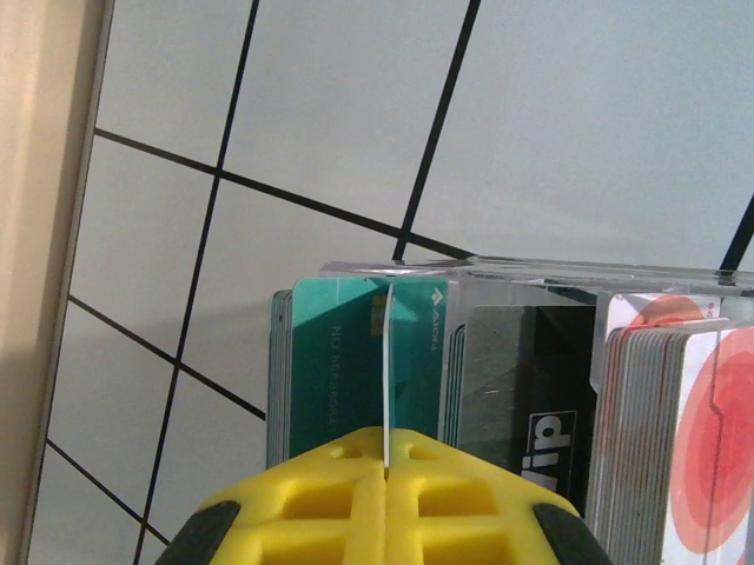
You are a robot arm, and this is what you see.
Q: If a zoomed-in crop is centered on the teal cards seen at (x=336, y=365) and I want it on the black card seen at (x=530, y=389) instead, which way do I slide the crop, left or right?
A: right
Q: Suppose the teal cards seen at (x=336, y=365) stays put and the black card seen at (x=530, y=389) is blown away from it. Would the black card seen at (x=530, y=389) drift to the right in the photo?
A: yes
